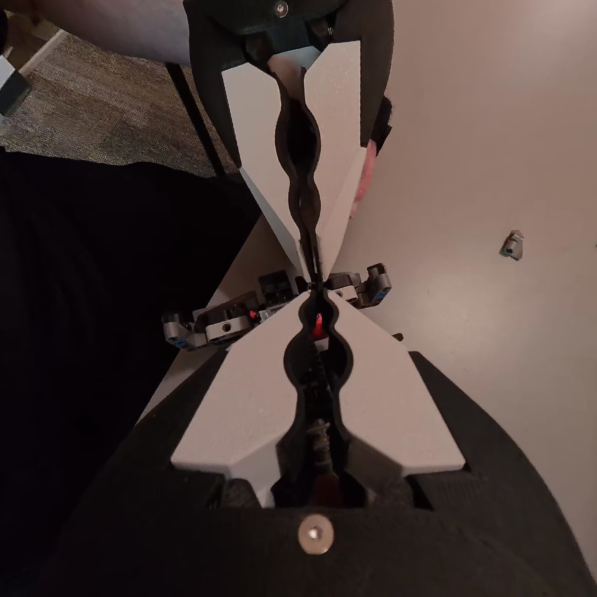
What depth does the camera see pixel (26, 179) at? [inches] 12 inches
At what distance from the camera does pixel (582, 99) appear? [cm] 26 centimeters
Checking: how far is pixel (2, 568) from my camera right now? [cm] 22 centimeters
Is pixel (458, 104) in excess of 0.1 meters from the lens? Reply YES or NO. YES
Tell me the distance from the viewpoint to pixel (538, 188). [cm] 24 centimeters
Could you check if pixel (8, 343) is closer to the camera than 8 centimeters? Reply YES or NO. NO
